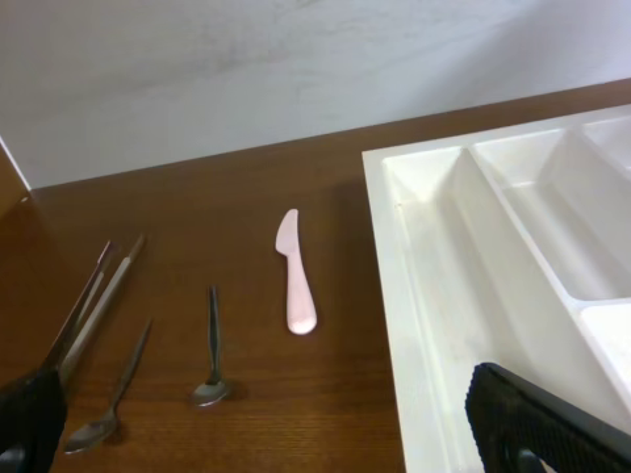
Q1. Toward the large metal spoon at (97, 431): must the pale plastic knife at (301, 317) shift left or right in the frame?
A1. Left

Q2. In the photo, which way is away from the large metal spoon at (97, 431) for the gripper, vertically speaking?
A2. Up

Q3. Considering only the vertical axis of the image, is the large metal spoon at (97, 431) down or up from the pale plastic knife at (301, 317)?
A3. Down

